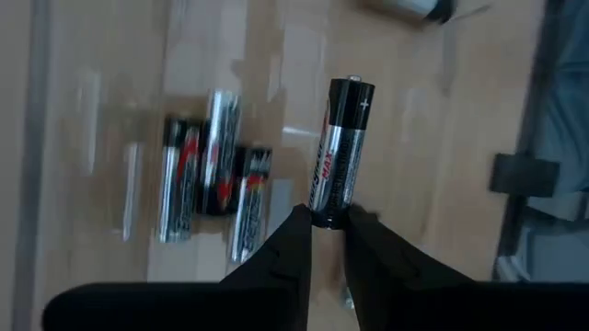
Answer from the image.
**Question:** Give your best guess for how wide the battery near (351, 92) is. Give it in centimeters.
**Answer:** 1.4 centimeters

**Question:** Tell me the actual length of the battery near (351, 92). Give it in centimeters.
**Answer:** 4.9 centimeters

**Question:** i need the depth for the battery near (351, 92)
Give it in centimeters.
**Answer:** 9.2 centimeters

